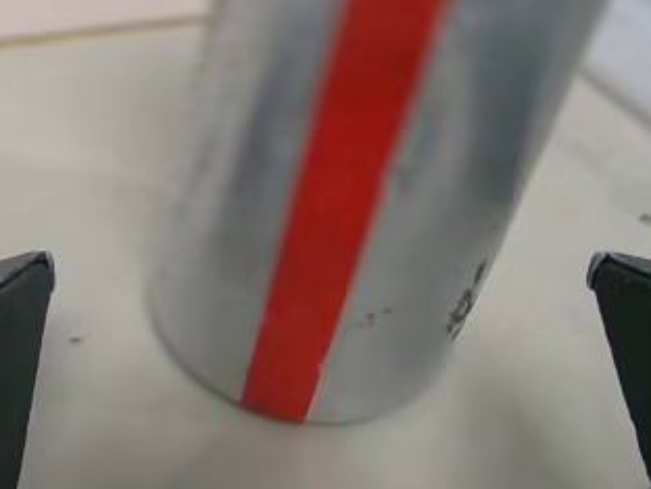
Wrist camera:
The camera sees the point at (x=637, y=138) at a depth of 207 mm.
The point at (x=71, y=393) sits 117 mm from the camera.
The estimated distance from the point at (x=266, y=172) to the point at (x=122, y=281) is 50 mm.
From the look of it, the point at (x=384, y=301) is 105 mm from the camera.
The distance between the lens and the point at (x=155, y=469) is 111 mm.
The point at (x=280, y=396) appears at a camera distance of 117 mm.
The real-world distance between the point at (x=71, y=393) and the point at (x=155, y=469) is approximately 17 mm.
